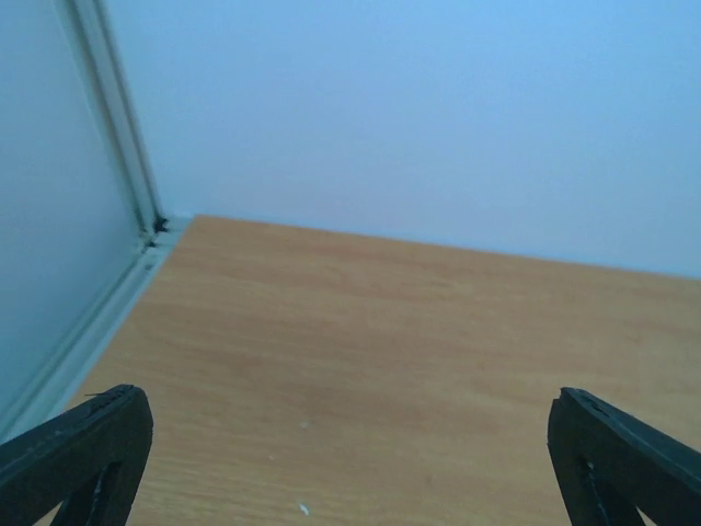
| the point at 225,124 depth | 453 mm |
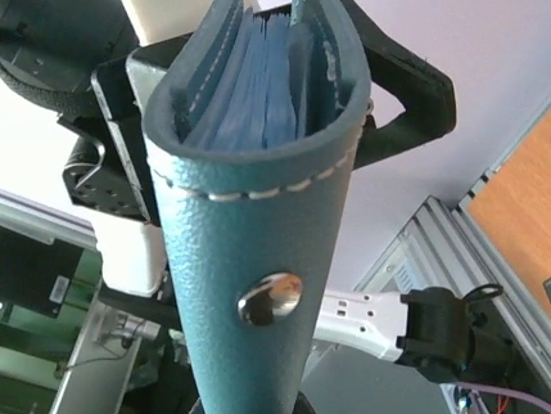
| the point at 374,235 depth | 861 mm |
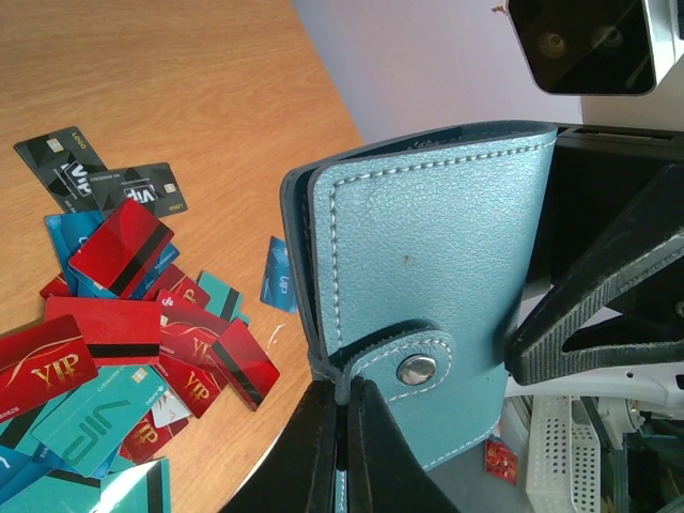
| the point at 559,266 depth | 173 mm |
